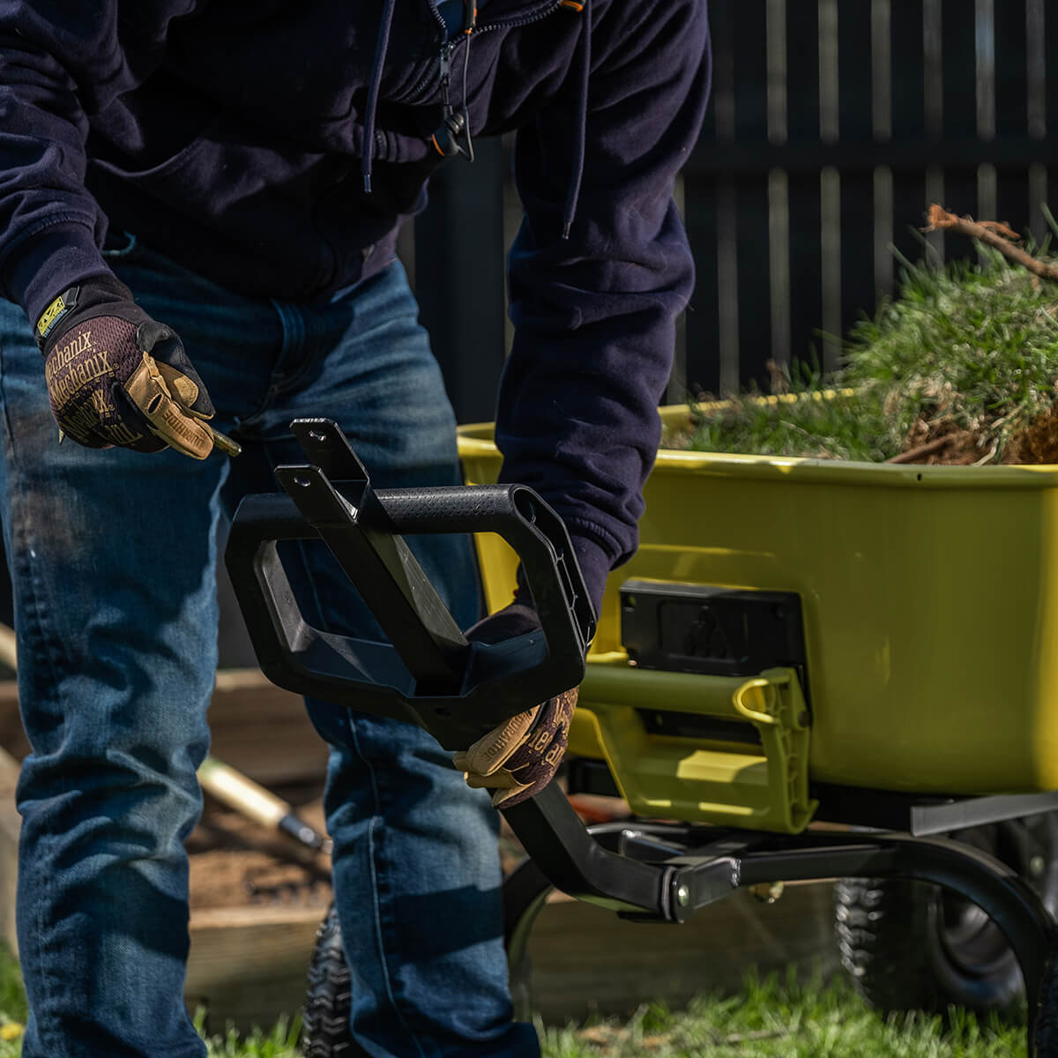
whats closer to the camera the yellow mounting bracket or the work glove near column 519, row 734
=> work glove
